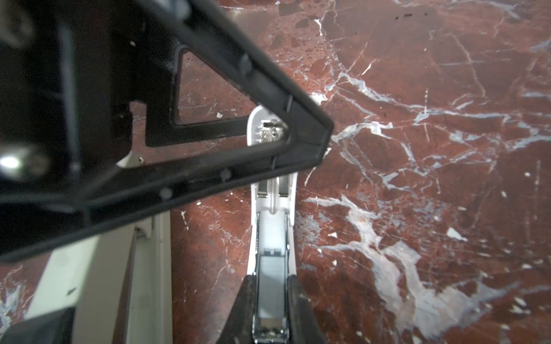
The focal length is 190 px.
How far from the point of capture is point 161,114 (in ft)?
0.34

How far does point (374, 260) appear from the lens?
102mm

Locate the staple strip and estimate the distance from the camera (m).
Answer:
[272,294], 0.086 m

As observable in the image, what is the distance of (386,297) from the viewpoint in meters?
0.10

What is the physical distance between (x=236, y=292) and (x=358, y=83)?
0.16 meters

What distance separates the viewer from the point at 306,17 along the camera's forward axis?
204mm

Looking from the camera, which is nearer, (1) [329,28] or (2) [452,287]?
(2) [452,287]

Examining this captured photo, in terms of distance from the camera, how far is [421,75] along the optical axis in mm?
148

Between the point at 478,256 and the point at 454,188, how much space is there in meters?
0.03

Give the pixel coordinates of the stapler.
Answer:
(273, 226)

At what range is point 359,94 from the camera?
15.0cm

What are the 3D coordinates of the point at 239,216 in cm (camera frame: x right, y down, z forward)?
(-1.8, 2.6, 12.5)

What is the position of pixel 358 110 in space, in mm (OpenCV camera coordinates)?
(67, -43, 144)

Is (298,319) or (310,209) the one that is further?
(310,209)

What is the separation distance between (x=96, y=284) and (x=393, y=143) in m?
0.17

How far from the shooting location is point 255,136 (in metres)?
0.10

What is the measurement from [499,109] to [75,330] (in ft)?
0.80

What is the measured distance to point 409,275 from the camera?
0.319ft

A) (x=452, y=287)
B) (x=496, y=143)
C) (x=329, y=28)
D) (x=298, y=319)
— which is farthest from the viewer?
(x=329, y=28)
